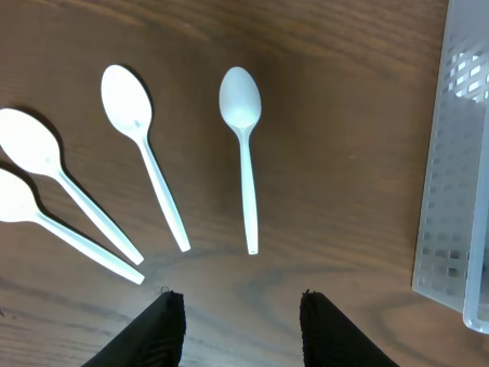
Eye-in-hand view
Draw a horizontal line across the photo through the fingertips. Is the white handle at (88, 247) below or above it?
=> Above
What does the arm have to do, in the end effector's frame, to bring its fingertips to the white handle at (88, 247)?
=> 126 mm left, then 102 mm down, then 170 mm forward
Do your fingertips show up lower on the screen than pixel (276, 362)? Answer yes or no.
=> No
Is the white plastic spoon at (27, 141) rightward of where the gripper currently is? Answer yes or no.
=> No
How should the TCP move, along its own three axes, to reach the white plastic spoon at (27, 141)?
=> 177 mm left, then 23 mm down, then 209 mm forward
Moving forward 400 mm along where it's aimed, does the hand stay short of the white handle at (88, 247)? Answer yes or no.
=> No
